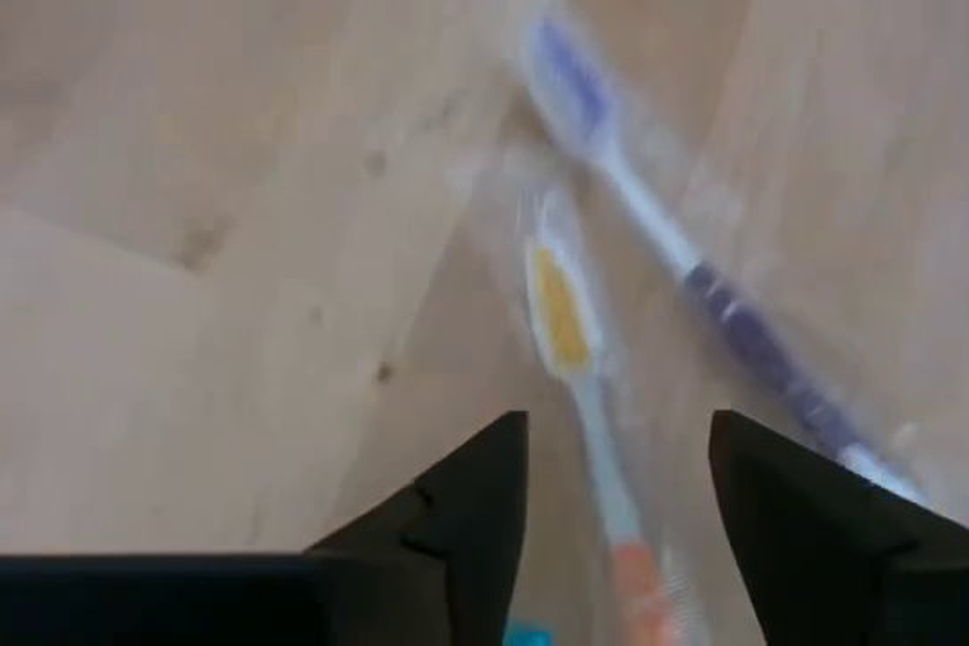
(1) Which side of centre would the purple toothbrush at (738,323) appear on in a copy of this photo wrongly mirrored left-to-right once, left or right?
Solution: Left.
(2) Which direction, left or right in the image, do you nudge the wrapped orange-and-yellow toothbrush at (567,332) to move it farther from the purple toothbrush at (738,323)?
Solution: Left.
